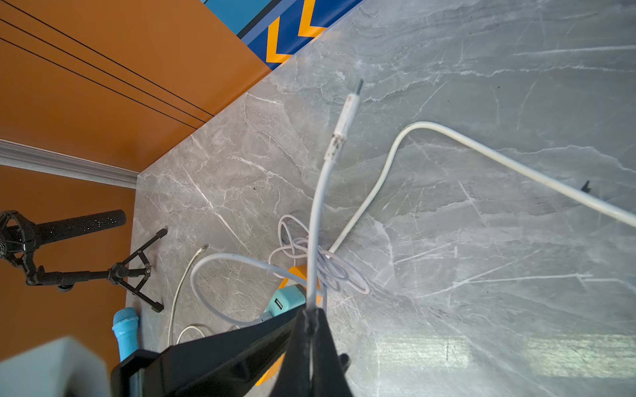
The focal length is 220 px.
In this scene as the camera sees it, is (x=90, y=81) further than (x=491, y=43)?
Yes

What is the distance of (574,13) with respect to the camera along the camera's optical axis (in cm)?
22.0

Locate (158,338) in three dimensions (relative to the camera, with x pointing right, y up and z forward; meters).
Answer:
(-0.345, -0.306, 0.503)

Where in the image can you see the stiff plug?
(348, 113)

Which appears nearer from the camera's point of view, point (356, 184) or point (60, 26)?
point (356, 184)

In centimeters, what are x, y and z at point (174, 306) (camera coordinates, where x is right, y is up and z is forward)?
(-29.9, -23.2, 48.9)

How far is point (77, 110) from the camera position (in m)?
0.501

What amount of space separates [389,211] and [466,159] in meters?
0.099

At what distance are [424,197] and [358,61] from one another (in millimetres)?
222

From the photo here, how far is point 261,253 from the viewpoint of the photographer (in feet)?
1.258

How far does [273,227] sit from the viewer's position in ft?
1.245

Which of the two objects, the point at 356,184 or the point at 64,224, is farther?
the point at 64,224

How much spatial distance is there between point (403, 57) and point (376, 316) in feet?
1.048

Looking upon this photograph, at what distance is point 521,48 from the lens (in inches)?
9.36

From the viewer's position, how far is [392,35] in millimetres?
325

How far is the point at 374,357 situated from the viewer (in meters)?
0.260

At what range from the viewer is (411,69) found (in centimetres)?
30.0

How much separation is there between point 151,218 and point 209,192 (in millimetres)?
260
